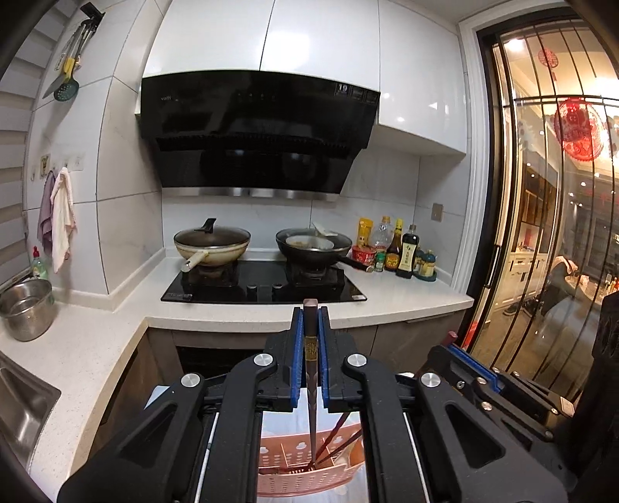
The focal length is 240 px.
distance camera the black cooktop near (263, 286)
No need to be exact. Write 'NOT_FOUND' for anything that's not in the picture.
0.90m.
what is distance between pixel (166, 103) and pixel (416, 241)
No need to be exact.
1.22m.
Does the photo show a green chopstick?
Nope.
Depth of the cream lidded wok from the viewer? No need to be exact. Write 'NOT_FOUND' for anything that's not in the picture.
0.83m.
